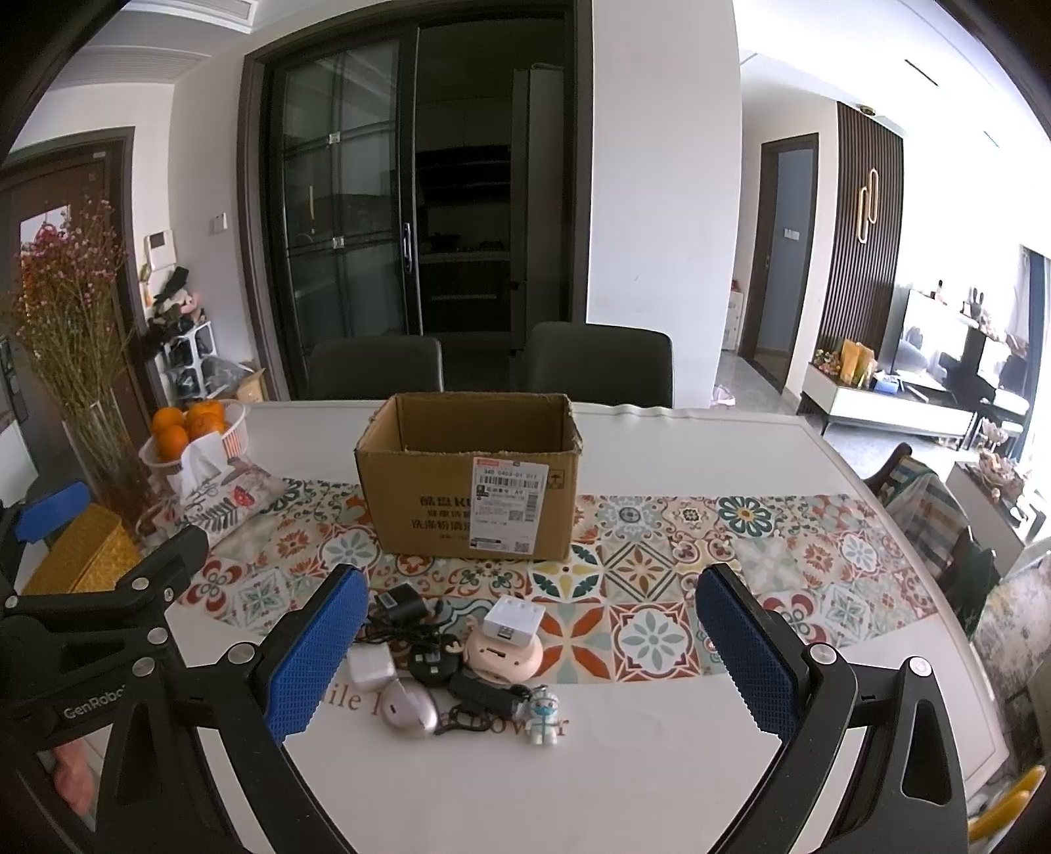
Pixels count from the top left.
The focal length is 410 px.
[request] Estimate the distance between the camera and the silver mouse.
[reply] 29.0cm.
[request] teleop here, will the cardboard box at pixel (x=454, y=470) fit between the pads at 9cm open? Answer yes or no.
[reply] No.
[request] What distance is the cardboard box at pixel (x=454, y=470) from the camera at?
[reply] 40.3cm.
